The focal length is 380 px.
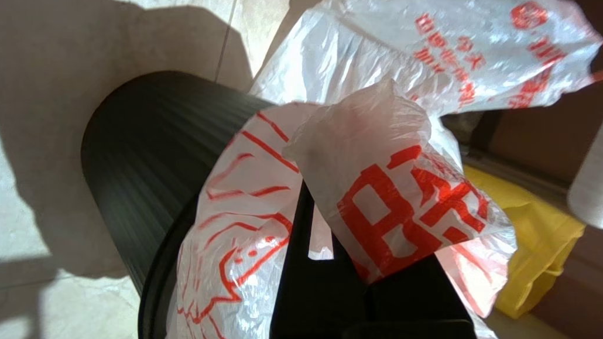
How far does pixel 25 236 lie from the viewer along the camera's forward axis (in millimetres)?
429

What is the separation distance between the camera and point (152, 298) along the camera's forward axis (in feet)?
0.644

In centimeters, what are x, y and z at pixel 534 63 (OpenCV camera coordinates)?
(26.1, -11.9, 42.2)

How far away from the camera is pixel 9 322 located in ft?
1.488

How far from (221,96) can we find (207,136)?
76 millimetres

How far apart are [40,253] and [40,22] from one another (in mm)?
259

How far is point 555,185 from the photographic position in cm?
62.4

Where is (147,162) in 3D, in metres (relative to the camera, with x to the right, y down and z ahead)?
(-0.107, -0.005, 0.264)

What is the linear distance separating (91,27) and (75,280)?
312 millimetres

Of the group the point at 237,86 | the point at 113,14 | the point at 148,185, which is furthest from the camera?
the point at 237,86

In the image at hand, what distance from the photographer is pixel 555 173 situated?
636 millimetres

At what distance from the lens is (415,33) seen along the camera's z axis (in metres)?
0.427

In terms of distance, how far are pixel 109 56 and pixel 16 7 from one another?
86 millimetres

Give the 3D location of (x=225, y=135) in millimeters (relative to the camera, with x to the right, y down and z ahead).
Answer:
(-50, -22, 245)

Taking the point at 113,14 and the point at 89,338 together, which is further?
the point at 89,338

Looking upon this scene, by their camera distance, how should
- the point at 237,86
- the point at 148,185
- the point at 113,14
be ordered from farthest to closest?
the point at 237,86 > the point at 113,14 > the point at 148,185

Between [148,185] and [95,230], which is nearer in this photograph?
[148,185]

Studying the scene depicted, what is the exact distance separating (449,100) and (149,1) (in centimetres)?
35.0

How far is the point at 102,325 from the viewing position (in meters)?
0.541

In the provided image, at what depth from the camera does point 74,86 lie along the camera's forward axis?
40.0 centimetres

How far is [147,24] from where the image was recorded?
1.361 ft

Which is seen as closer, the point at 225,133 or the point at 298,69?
the point at 225,133

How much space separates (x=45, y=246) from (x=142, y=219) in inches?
11.96
